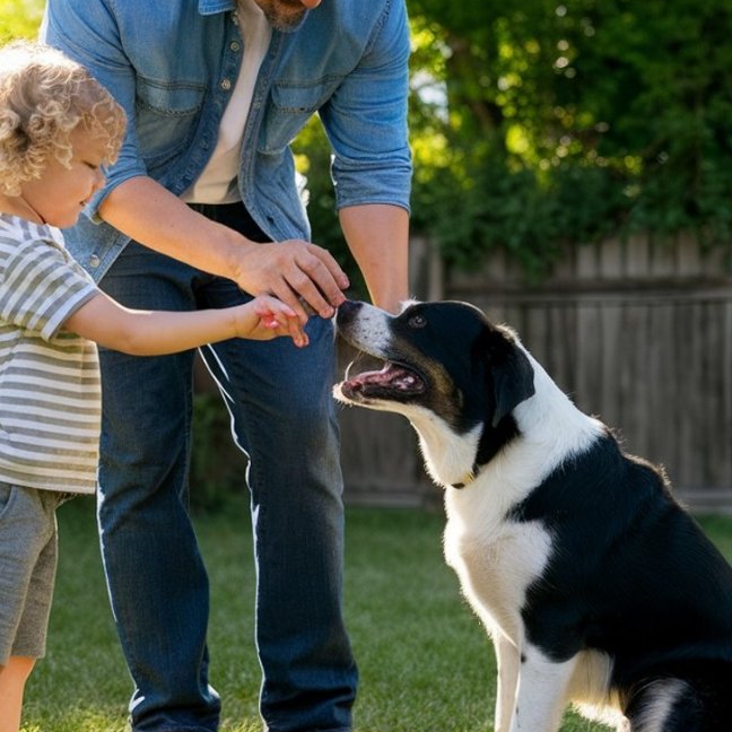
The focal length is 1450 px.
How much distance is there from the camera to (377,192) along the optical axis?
12.1 ft

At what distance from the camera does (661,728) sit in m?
3.25

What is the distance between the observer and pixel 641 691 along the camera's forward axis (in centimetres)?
332

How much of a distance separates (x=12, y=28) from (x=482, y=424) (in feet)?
51.5

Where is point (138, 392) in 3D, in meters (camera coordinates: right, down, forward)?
(-0.55, 0.06, 3.50)

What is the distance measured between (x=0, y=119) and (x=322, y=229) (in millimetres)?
7670

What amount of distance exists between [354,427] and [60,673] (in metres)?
6.22

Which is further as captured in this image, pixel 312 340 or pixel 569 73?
pixel 569 73

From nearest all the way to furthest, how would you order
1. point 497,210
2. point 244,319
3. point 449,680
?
point 244,319 < point 449,680 < point 497,210

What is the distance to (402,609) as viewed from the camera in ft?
20.5

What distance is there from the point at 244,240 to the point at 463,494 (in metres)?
0.89

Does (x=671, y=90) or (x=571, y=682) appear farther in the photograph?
(x=671, y=90)

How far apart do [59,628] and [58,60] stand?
3223 millimetres

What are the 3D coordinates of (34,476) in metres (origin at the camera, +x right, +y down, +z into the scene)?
(-0.65, 0.21, 2.80)

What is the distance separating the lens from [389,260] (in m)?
3.67

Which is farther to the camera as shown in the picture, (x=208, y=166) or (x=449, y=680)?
(x=449, y=680)

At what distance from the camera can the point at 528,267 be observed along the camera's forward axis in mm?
10437

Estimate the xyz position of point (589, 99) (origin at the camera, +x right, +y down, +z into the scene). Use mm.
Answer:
(1762, -2104, 11509)

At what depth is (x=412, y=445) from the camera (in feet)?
34.4

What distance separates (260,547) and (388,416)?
7101mm

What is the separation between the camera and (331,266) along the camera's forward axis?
9.68 feet

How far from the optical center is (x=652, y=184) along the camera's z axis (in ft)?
33.5

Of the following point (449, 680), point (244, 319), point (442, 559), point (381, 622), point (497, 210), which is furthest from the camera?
point (497, 210)
